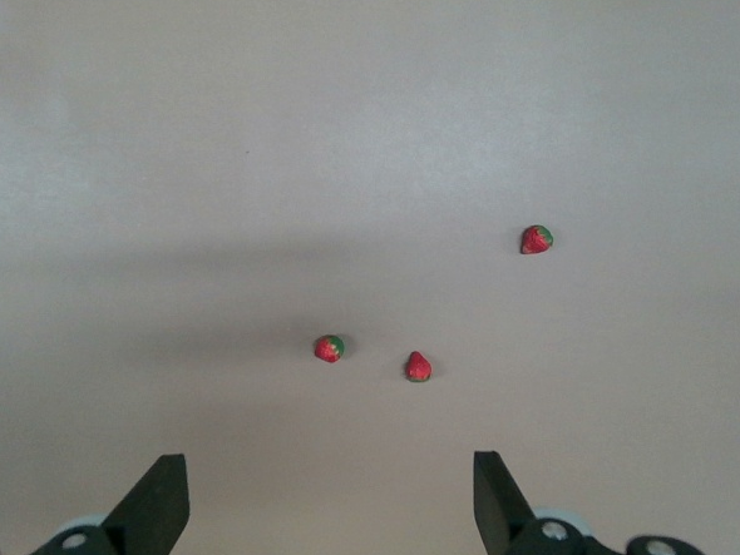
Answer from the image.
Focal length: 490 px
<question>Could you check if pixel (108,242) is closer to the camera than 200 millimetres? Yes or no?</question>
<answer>no</answer>
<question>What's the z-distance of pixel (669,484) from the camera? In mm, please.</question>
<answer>about 638 millimetres</answer>
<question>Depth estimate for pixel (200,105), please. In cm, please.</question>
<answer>about 55.1 centimetres</answer>
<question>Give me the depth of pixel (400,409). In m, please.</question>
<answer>about 0.619 metres</answer>
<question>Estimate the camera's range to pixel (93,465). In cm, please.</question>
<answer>about 63.3 centimetres</answer>
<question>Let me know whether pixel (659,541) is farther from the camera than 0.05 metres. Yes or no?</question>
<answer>yes</answer>
